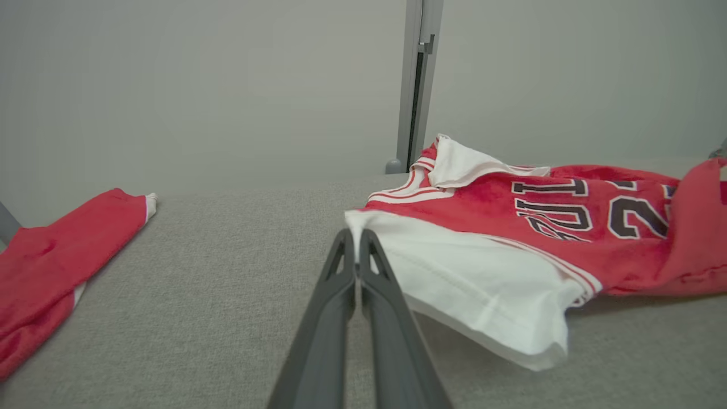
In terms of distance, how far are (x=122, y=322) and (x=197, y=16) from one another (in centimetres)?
52.1

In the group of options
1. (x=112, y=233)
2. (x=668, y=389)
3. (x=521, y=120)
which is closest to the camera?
(x=668, y=389)

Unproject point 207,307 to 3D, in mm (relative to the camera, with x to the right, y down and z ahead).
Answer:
(-108, 62, 189)

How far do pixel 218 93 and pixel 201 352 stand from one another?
529mm

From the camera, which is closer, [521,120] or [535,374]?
[535,374]

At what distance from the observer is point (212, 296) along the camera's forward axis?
7.72 inches

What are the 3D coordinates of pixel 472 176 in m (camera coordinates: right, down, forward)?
(0.106, -0.041, 0.274)

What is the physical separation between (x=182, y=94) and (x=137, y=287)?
0.47 m

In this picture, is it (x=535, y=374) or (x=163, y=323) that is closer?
(x=535, y=374)

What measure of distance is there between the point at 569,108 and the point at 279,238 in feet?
2.52

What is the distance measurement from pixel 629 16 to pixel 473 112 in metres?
0.38

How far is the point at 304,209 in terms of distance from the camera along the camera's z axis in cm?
28.9

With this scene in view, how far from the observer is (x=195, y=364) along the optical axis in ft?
0.52

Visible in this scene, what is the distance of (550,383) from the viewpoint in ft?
0.48

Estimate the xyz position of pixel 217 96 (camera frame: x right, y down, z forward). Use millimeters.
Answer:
(-289, -238, 539)

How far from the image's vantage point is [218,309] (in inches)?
7.34

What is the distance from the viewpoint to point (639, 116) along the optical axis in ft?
2.29

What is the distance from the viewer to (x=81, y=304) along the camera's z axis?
0.635ft

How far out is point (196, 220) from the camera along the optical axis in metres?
0.28

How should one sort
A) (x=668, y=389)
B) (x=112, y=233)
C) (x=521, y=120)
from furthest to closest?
1. (x=521, y=120)
2. (x=112, y=233)
3. (x=668, y=389)

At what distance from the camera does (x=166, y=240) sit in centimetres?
25.3

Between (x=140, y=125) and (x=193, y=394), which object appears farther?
(x=140, y=125)

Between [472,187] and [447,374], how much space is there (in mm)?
177
